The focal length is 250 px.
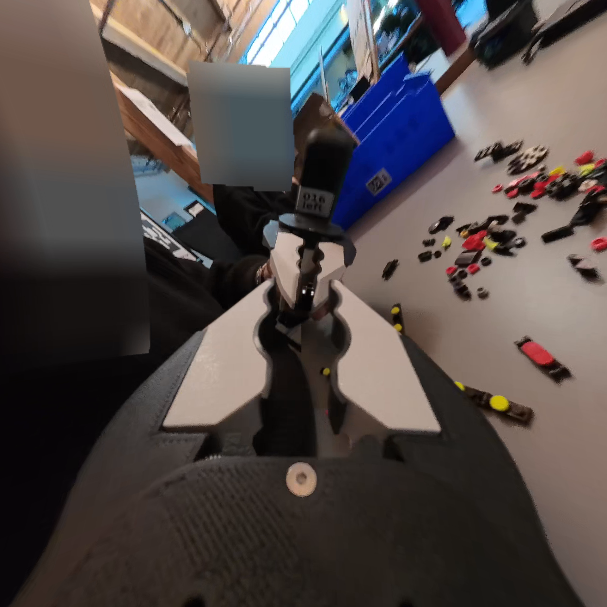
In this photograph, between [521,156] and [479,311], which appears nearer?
[479,311]

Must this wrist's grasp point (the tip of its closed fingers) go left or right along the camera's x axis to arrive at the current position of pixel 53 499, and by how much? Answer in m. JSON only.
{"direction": "left", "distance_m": 0.139}

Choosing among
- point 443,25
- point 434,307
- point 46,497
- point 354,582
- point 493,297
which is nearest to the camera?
point 354,582

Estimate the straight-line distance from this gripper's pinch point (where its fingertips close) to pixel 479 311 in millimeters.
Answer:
139

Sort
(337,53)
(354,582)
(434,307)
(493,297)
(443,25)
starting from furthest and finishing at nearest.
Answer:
(337,53) → (443,25) → (434,307) → (493,297) → (354,582)

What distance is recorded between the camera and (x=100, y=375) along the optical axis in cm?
18.7

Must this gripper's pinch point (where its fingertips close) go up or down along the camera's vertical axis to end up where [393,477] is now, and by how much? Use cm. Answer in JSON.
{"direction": "down", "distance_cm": 4.9}

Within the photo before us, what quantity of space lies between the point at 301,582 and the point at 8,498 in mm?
186

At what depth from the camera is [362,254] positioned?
1.333 ft

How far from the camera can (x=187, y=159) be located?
1692mm

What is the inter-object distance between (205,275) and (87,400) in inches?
10.69

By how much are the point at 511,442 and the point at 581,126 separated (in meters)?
0.287

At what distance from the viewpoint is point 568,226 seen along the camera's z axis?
176 millimetres

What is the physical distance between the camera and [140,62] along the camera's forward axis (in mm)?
3630

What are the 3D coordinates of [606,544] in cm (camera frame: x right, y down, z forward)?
(11.2, 8.9, 9.4)

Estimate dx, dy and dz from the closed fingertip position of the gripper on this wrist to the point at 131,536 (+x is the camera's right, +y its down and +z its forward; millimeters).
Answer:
(-29, 53, -110)

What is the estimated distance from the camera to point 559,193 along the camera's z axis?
0.641ft

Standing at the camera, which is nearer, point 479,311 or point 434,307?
point 479,311

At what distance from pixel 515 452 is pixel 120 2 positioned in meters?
5.036

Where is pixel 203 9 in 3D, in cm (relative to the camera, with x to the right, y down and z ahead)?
(-157.4, -463.2, 401.9)

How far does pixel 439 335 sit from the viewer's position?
0.672 ft

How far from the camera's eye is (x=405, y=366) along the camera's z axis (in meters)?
0.080

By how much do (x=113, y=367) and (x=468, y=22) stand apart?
175.83 inches

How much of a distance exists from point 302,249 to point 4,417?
0.713ft

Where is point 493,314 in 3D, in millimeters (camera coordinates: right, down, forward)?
(136, 8, 182)

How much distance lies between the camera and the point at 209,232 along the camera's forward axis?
4.164 ft
